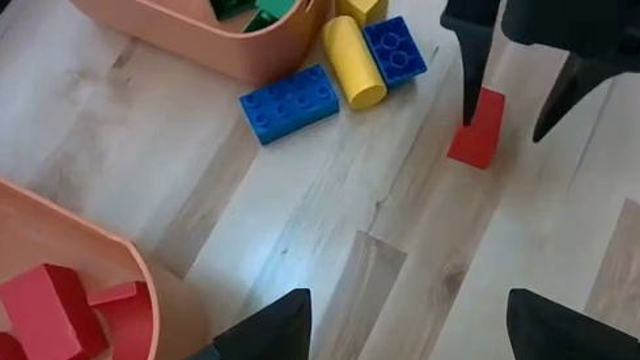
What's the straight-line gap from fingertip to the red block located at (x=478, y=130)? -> About 245 mm straight-line.
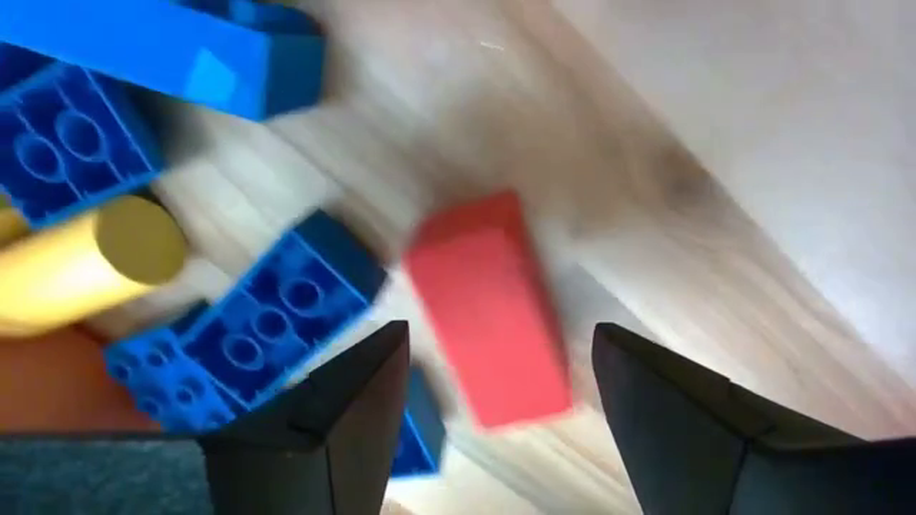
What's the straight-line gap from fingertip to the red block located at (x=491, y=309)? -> About 11 mm straight-line.
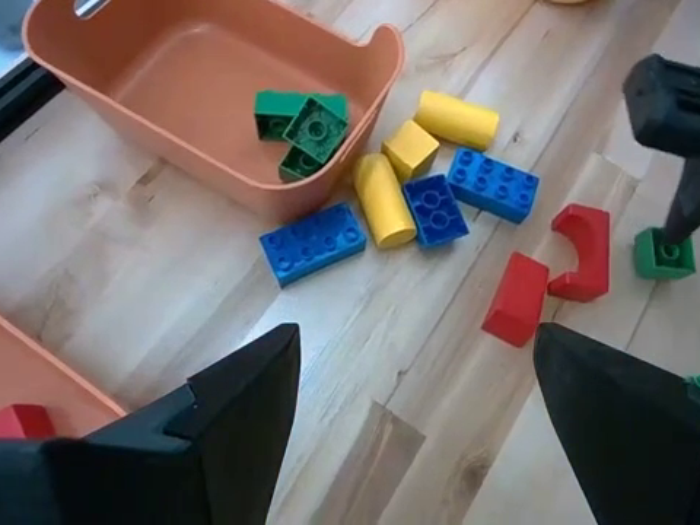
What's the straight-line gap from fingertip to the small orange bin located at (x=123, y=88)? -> About 346 mm straight-line.
